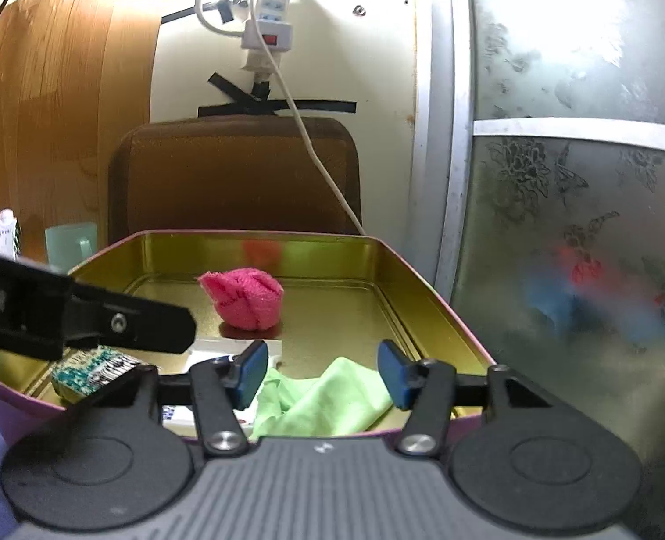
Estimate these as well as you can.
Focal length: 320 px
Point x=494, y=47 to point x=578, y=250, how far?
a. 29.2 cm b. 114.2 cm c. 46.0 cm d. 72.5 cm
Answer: a.
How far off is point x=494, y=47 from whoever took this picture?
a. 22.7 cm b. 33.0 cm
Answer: b.
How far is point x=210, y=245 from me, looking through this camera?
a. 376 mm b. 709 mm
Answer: a.
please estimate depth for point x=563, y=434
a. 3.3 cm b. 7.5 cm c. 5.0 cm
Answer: c.
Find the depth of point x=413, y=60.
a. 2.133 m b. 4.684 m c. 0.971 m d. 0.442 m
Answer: d.
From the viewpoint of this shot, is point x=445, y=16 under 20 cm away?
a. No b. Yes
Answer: a.
